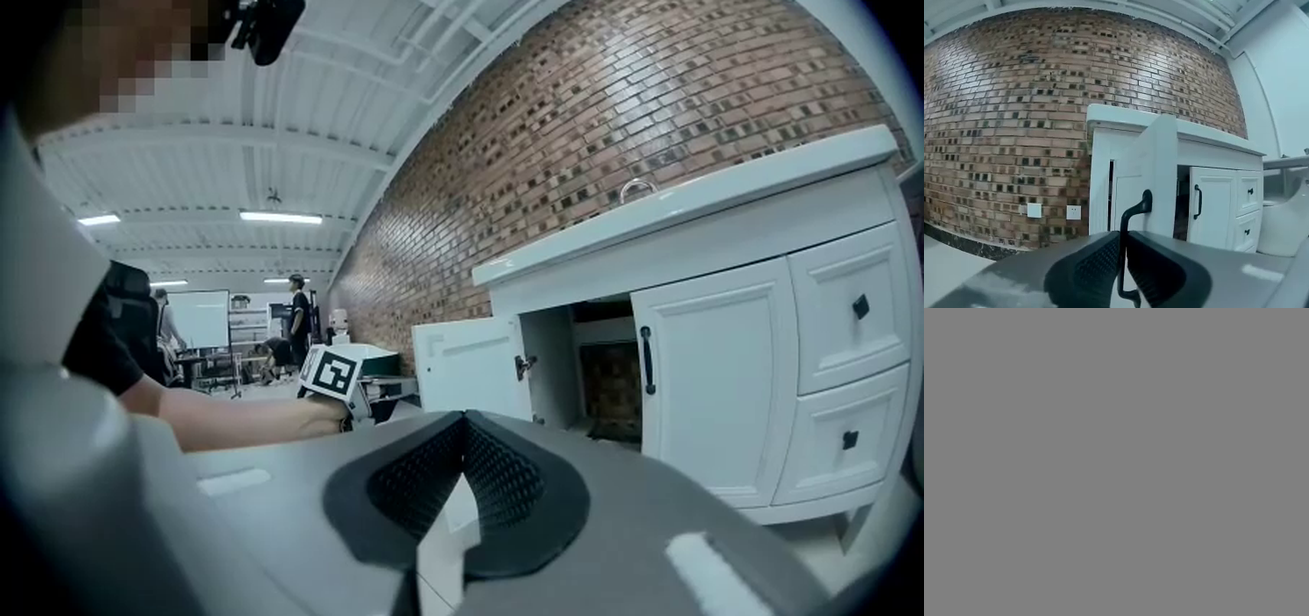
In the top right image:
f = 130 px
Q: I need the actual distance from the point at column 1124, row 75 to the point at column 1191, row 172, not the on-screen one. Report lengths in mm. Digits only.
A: 887
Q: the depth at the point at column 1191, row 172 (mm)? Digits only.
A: 427
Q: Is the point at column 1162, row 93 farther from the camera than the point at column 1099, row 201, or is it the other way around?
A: point at column 1162, row 93
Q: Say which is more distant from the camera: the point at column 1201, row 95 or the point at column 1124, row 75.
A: point at column 1201, row 95
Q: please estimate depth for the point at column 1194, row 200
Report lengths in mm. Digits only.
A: 400
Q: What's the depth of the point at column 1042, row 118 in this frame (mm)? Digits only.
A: 784
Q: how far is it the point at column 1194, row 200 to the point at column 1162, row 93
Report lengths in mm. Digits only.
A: 899
